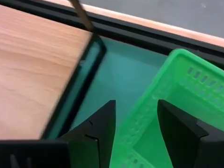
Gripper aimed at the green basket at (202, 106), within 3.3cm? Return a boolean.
False
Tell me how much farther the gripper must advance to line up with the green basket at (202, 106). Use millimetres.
47mm.
